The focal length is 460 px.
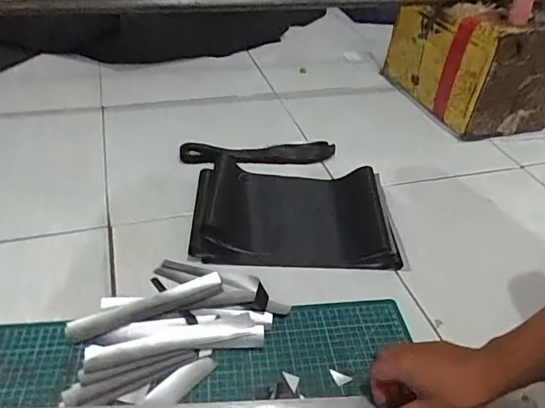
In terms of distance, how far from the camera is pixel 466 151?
997mm

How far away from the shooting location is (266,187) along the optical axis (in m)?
0.859

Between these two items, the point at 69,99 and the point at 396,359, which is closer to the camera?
the point at 396,359

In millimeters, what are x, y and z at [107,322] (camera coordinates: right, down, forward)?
(-207, 149, 581)

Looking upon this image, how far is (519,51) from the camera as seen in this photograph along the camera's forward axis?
0.863 meters

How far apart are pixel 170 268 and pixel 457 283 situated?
43.9 centimetres

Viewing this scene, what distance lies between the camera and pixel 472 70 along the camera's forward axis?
0.898 metres

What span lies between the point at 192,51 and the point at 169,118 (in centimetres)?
24.1

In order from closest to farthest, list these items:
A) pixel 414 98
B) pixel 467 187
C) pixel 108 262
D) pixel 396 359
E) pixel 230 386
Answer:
pixel 396 359
pixel 230 386
pixel 108 262
pixel 467 187
pixel 414 98

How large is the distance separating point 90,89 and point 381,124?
2.491ft

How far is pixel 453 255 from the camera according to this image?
0.753 meters

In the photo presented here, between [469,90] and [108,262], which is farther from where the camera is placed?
[469,90]

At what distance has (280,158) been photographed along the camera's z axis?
2.917 ft

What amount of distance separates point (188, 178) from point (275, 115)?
35.4 cm

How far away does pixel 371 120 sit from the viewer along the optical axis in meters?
1.167

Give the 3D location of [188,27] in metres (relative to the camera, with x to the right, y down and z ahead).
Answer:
(-0.187, -0.395, 1.033)

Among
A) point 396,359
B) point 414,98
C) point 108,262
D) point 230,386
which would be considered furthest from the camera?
point 414,98

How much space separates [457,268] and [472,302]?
63mm

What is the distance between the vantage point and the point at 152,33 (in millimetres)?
1071

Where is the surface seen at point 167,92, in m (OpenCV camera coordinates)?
(-0.301, -0.321, 1.325)

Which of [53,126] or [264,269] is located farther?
[53,126]

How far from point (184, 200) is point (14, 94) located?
65.0cm

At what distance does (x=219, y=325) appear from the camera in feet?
1.880
